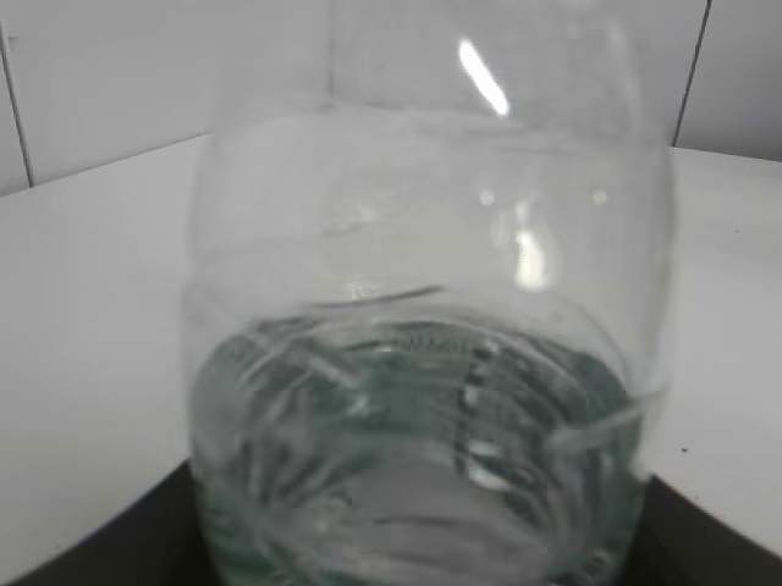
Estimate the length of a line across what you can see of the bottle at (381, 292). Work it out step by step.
Physical size ~ 25.6 cm
Opposite edges: (186, 292), (666, 292)
Size in the image = 666 - 186 = 480 px
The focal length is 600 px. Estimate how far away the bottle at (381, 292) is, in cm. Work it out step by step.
Distance = focal length * physical size / size in the image = 600 * 25.6 / 480 = 32.0 cm
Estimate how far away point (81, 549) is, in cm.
7.3
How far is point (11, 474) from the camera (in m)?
0.188
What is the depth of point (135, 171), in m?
0.449
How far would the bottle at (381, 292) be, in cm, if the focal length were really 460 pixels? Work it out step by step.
Distance = focal length * physical size / size in the image = 460 * 25.6 / 480 = 24.5 cm
